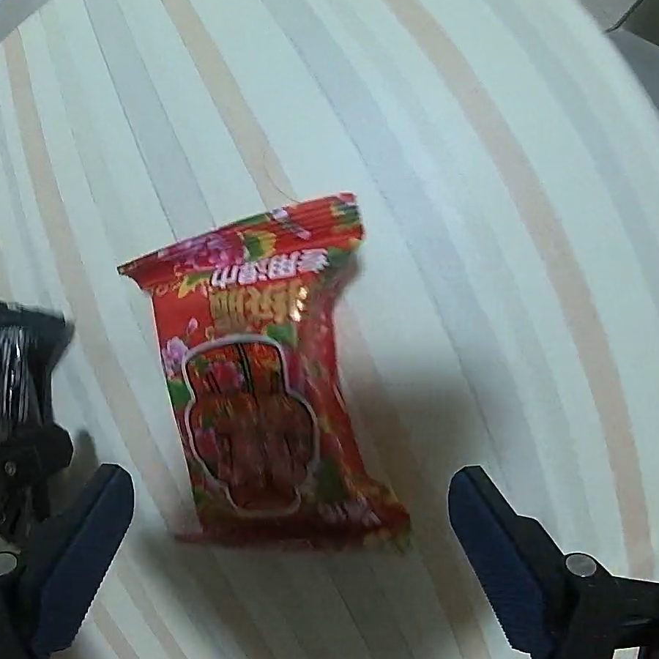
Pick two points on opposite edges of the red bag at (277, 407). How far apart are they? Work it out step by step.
Real size ≈ 11.6 cm
Edge pixels: (234, 221), (310, 546)
Size in pixels = √((310 - 234)² + (546 - 221)²) = 334 px
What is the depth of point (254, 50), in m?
0.159
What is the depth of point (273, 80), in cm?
15.9
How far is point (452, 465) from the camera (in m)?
0.156
